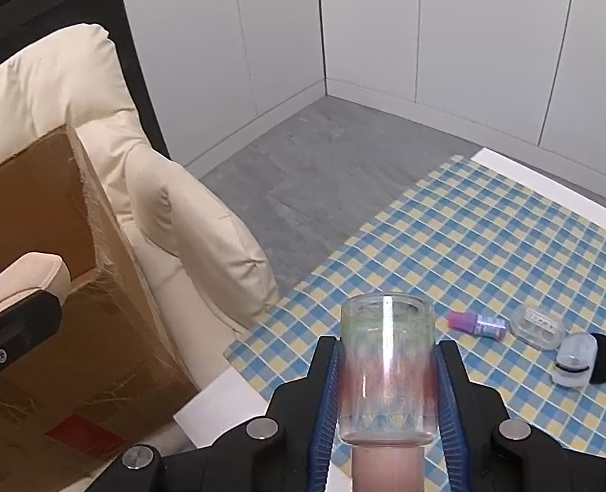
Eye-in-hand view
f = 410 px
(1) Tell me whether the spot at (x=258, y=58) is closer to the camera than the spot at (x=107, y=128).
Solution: no
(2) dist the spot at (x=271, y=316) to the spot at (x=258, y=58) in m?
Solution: 1.160 m
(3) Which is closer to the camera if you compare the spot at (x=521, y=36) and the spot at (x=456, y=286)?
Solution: the spot at (x=456, y=286)
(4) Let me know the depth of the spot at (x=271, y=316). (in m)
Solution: 0.424 m
